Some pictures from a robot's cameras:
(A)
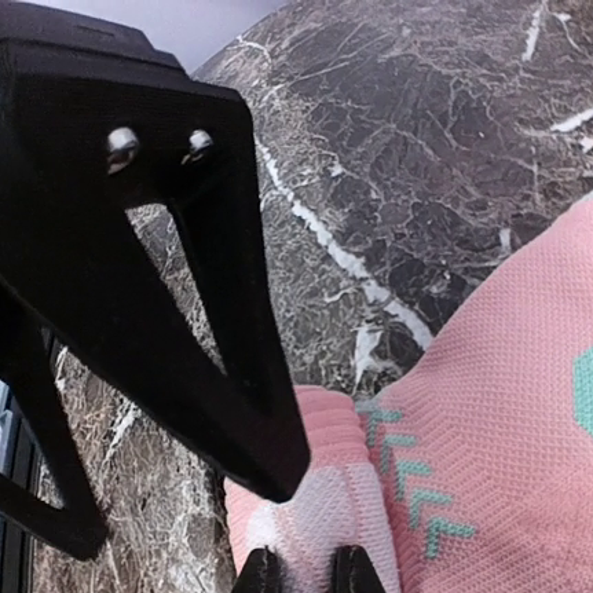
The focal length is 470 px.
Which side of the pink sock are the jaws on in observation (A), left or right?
left
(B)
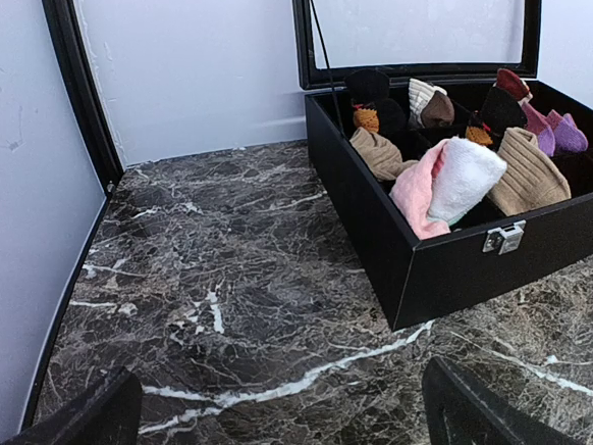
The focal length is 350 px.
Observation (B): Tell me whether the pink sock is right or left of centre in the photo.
right
